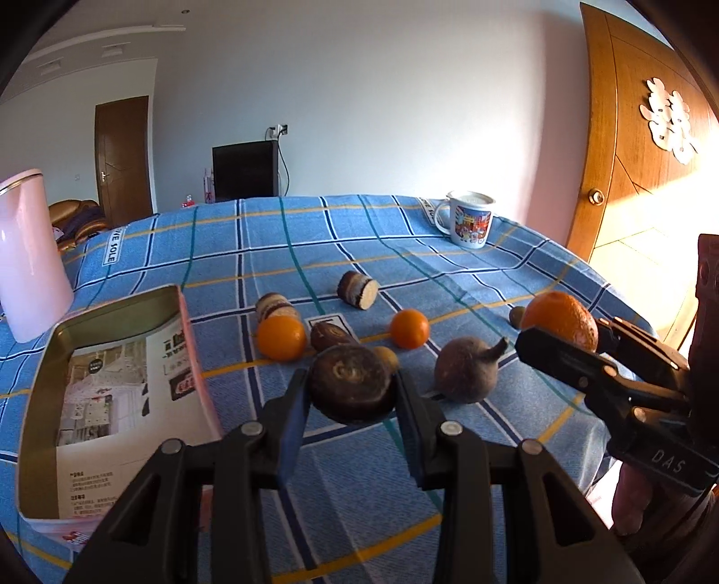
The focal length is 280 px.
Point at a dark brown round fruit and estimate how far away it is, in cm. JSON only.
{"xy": [350, 388], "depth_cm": 10.4}
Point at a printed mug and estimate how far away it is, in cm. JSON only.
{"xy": [470, 210], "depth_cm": 44.1}
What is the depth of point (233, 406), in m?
0.168
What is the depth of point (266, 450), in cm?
7.1
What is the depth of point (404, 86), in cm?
98.7
